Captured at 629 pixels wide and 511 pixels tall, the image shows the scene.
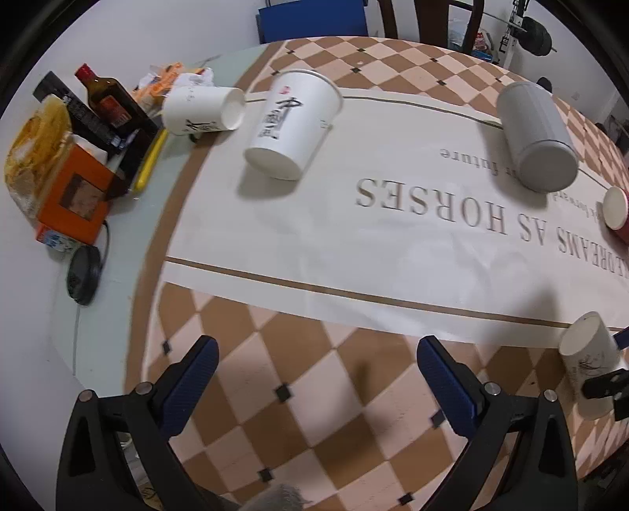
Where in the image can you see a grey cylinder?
(535, 138)

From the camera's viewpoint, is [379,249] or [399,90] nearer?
[379,249]

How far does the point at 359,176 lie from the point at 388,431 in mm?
209

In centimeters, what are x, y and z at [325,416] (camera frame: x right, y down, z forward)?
(0.7, 11.0, 15.2)

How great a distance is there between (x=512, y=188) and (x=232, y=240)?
10.94 inches

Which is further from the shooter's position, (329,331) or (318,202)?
(318,202)

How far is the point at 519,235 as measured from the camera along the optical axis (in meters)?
0.16

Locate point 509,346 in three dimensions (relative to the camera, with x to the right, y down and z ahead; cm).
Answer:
(15.6, 6.4, 14.1)

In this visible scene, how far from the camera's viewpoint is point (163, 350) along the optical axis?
185 millimetres

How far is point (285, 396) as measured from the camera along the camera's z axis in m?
0.16

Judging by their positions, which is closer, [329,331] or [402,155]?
[329,331]

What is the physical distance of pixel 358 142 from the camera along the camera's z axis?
0.21m

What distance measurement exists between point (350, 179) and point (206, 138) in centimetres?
19.6

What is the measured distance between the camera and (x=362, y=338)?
0.17m

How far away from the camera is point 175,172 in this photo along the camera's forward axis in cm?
24.7

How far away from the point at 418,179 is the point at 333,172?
0.08 meters

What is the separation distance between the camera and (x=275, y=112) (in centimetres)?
16.1

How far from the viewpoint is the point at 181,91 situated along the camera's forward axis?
197 mm
